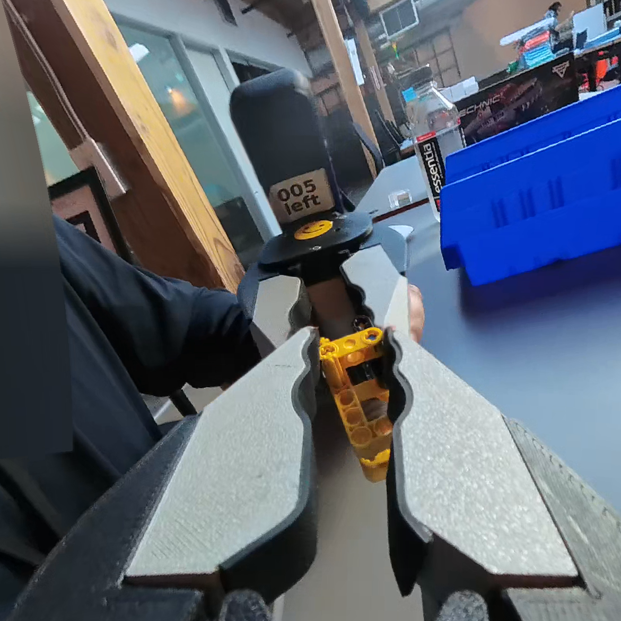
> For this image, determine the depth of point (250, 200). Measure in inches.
195.5 in
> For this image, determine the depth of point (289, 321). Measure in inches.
8.2 in
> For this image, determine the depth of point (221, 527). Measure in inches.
2.7 in
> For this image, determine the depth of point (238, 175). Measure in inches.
192.6 in
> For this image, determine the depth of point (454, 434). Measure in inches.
3.3 in
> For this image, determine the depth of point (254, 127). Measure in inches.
9.9 in
